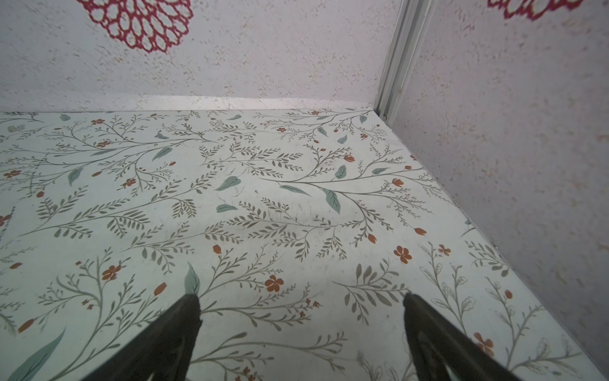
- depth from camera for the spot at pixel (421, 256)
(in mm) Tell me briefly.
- The z-distance from the camera to the spot at pixel (421, 256) is 211mm.
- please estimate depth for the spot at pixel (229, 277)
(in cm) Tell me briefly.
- The camera is separated from the spot at pixel (229, 277) by 18.5cm.
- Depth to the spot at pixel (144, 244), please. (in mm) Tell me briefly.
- Along the camera's viewing axis, the spot at pixel (144, 244) is 201mm out.
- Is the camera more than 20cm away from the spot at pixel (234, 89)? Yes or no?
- yes
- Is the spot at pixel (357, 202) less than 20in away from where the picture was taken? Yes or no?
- yes
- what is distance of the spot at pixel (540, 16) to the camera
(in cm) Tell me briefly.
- The camera sees the spot at pixel (540, 16) at a depth of 22.7cm.
